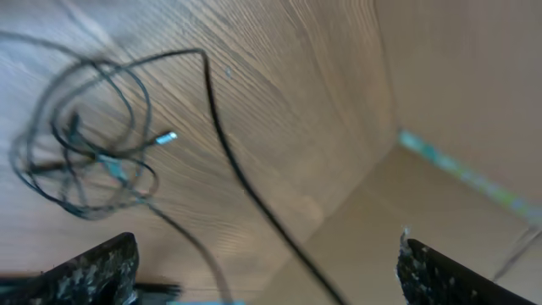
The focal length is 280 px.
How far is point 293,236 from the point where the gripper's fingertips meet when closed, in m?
0.85

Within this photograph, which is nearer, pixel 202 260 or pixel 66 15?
pixel 66 15

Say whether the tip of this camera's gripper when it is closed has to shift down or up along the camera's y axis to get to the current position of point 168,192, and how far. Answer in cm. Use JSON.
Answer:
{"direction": "down", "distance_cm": 3.7}

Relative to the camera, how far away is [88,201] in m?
0.41

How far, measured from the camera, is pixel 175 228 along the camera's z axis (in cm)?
55.2

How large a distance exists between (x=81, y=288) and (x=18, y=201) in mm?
398

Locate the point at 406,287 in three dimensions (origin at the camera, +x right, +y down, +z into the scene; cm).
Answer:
(4.4, 4.4, 9.0)

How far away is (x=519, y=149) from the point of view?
0.57 m

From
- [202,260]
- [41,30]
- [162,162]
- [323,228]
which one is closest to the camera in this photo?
[41,30]

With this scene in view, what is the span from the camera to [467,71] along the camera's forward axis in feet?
1.66

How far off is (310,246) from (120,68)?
0.84 meters

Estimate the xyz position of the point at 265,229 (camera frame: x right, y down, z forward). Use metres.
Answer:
(-0.018, 0.212, 0.769)

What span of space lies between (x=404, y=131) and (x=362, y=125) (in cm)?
26.0

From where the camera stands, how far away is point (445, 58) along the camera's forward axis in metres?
0.52

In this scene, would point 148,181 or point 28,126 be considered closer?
point 28,126

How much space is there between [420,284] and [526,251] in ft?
2.98

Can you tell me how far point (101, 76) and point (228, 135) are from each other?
0.728 ft

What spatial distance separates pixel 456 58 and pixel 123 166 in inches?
23.63

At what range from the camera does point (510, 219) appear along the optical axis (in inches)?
29.67

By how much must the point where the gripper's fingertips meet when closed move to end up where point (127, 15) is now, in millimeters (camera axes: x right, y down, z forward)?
(-164, -191, 216)

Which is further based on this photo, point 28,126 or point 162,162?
point 162,162

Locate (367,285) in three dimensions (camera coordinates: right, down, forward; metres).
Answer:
(0.295, 0.408, 0.847)

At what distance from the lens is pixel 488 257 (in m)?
0.74

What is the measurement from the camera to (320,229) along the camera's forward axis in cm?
98.5

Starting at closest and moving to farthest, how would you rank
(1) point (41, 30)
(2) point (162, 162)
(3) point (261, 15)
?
(1) point (41, 30) < (3) point (261, 15) < (2) point (162, 162)

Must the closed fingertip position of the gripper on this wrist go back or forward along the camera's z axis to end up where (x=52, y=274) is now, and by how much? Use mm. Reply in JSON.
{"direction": "back", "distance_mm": 32}

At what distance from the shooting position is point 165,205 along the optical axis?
50.4cm
